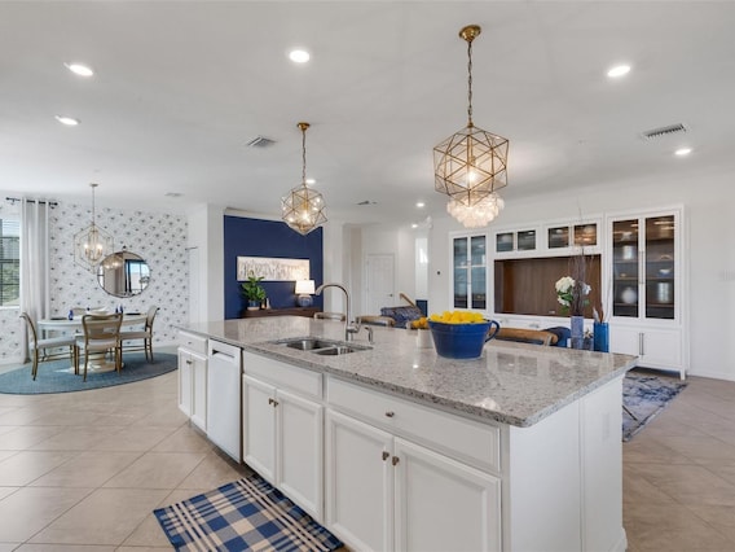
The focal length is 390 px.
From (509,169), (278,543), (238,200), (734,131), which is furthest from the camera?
(238,200)

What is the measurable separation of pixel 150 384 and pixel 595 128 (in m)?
5.58

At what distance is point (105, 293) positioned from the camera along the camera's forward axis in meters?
6.77

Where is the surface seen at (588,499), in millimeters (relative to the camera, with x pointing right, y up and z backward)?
(869, -884, -1584)

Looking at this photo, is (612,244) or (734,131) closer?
(734,131)

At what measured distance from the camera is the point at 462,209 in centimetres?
275

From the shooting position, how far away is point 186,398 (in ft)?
10.6

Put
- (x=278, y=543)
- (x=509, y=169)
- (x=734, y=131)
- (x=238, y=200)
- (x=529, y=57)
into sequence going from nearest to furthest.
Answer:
(x=278, y=543) < (x=529, y=57) < (x=734, y=131) < (x=509, y=169) < (x=238, y=200)

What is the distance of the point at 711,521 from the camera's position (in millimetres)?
2146

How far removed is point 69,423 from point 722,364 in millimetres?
7293

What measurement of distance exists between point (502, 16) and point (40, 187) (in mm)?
6301

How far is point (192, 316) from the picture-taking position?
766 cm

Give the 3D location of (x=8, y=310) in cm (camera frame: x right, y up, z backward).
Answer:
(-568, -54, -590)

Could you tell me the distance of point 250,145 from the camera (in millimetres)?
3876

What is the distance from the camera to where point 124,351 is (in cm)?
669

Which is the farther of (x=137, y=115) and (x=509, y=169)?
(x=509, y=169)

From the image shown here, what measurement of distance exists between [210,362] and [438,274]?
5871 mm

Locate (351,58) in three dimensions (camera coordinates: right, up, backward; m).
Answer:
(-0.10, 1.33, -2.38)

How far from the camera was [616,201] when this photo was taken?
18.7 feet

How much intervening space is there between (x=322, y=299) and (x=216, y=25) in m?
6.82

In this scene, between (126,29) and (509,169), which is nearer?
(126,29)

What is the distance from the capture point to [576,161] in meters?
4.57

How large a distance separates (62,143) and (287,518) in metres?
4.00
